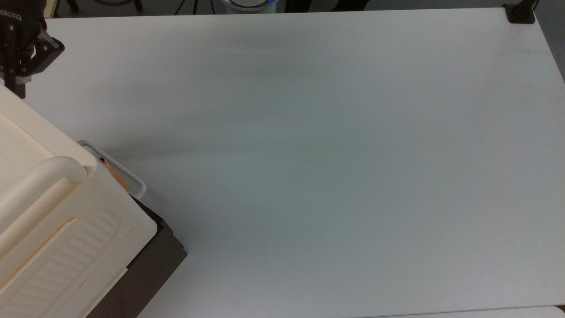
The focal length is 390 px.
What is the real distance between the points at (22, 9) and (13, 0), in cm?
1.9
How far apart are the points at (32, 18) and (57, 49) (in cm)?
4.3
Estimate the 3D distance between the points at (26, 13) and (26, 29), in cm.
1.9
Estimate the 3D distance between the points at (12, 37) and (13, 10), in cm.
3.2
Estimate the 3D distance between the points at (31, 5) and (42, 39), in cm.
4.1
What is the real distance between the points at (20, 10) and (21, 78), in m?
0.093
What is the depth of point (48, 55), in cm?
49.7
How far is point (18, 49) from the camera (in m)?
0.503
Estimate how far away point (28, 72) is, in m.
0.509
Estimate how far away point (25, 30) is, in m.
0.487
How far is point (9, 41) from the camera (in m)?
0.491
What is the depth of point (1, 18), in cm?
48.6
